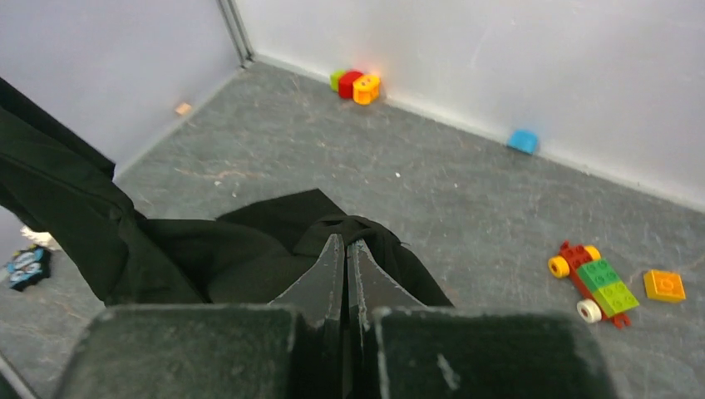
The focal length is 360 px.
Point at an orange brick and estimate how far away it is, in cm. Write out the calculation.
Position in the image: (663, 286)
Edges: (665, 271), (665, 302)
Size in the image = 302 - 271 = 31 px
Real size ≈ 3.9 cm
Distance from the camera = focal length · real size / size in the image = 360 · 3.9 / 31 = 45.3 cm
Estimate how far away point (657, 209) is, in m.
0.53
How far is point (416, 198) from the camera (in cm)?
58.8
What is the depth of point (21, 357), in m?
0.51
